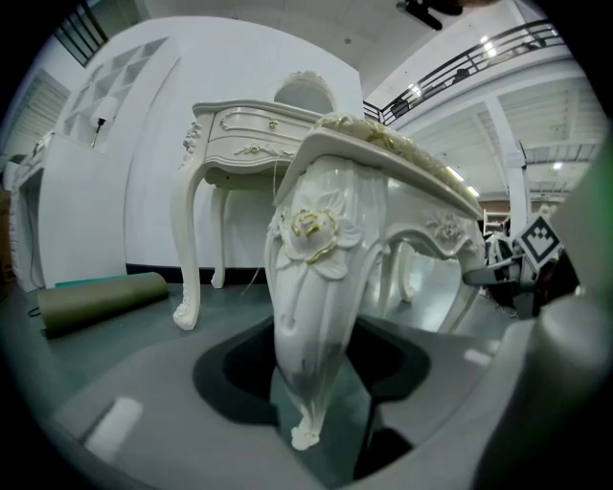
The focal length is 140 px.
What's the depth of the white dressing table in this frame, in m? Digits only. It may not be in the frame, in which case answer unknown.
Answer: 0.354
